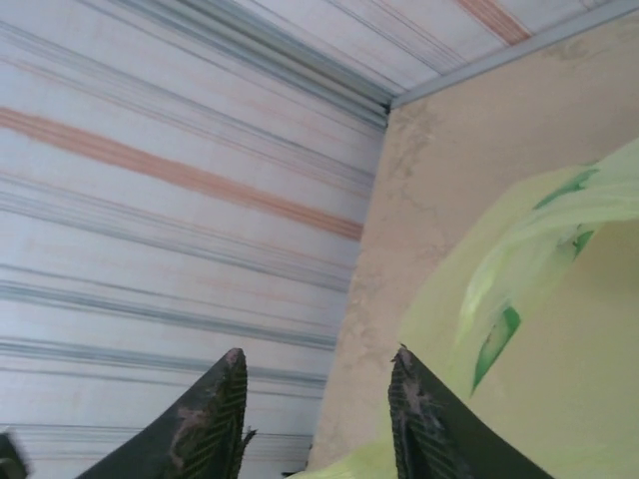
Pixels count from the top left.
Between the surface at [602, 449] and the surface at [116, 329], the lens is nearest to the surface at [602, 449].
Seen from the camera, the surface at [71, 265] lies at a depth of 56.5 cm.
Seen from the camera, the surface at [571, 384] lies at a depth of 34.8 cm.
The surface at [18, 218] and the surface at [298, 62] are 49.4 cm apart.
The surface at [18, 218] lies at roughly 53.5 cm from the camera.
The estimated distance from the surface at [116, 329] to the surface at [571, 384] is 58.7 cm.
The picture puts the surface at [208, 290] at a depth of 65.5 cm.
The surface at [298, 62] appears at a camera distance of 68.7 cm.
